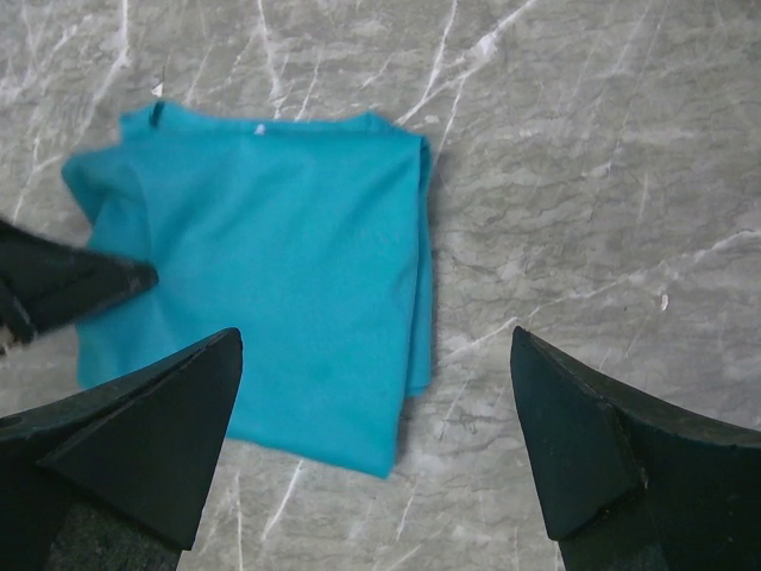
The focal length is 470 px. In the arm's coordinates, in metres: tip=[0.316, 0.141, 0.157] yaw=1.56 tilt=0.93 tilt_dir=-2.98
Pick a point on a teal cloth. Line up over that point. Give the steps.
Teal cloth: at (281, 231)
Where the gripper would land: (437, 320)
Gap right in the image ≈ -0.098 m
Gap up in the image ≈ 0.057 m
Image right, in the arm's axes = (cos(yaw), sin(yaw)) = (cos(1.56), sin(1.56)) = (0.011, 1.000)
Image up, in the arm's axes = (-sin(yaw), cos(yaw)) = (-1.000, 0.011)
Move = gap right * image right + gap up * image up = -0.098 * (0.011, 1.000) + 0.057 * (-1.000, 0.011) = (-0.058, -0.097) m
Goal = tip + move = (0.316, 0.141) + (-0.058, -0.097) = (0.258, 0.044) m
Length of the move = sqrt((-0.058)^2 + (-0.097)^2) = 0.113 m
Lined up already (within 0.02 m)? 0.113 >= 0.02, so no
